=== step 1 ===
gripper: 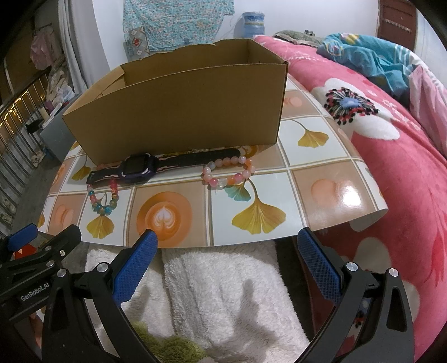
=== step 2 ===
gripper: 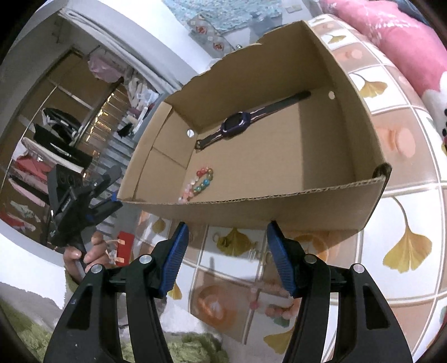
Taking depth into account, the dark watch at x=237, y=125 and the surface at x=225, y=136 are 0.032 meters apart.
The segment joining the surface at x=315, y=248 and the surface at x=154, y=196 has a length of 0.261 meters.
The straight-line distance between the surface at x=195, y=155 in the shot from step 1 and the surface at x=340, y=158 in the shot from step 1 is 0.197 meters.
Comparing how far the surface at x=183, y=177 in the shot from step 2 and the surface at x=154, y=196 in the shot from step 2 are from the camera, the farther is the surface at x=183, y=177 in the shot from step 2.
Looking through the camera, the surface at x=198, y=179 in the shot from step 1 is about 0.203 meters away.
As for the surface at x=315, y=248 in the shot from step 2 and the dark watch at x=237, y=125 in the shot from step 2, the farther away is the dark watch at x=237, y=125 in the shot from step 2.
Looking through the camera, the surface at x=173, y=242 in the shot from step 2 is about 0.102 meters away.
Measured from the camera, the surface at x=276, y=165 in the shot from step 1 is 0.205 meters away.
